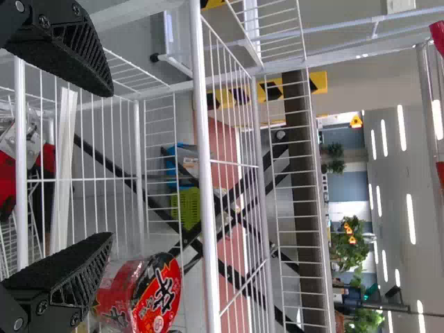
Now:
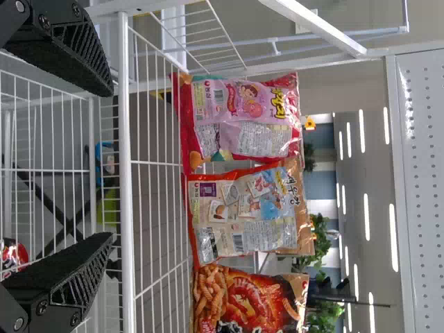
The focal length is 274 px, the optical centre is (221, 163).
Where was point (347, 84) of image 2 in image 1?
[382, 78]
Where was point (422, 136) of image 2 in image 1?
out of view
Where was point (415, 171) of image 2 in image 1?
out of view
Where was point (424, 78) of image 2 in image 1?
out of view
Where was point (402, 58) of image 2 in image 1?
out of view
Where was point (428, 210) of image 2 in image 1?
out of view
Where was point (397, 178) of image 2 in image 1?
out of view
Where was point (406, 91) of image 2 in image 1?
out of view
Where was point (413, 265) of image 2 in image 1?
out of view
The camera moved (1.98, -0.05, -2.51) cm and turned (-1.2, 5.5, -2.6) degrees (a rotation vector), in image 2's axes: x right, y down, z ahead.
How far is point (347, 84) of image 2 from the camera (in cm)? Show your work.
Same point in image 1: (382, 78)
Lens distortion: small
With the camera's turn undone = (382, 78) rotated by (1.2, -5.5, 2.6) degrees = (353, 83)
Shift in x = 353 - 347 = 6 px, too small to triangulate
Depth: about 144.2 cm
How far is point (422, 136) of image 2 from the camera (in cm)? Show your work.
Same point in image 1: out of view, so can't triangulate
Depth: about 44.3 cm
